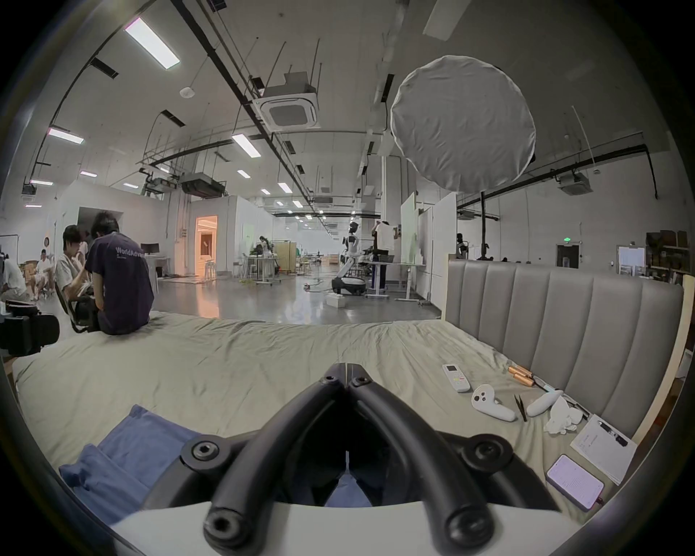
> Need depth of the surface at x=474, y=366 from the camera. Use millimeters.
approximately 567mm
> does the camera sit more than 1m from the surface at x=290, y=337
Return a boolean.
false
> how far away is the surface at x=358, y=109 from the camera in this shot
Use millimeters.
approximately 4474mm
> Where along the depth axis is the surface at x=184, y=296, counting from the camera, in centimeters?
approximately 354.6cm
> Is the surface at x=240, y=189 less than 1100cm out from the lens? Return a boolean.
true
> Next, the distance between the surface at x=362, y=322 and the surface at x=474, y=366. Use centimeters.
approximately 209.7cm
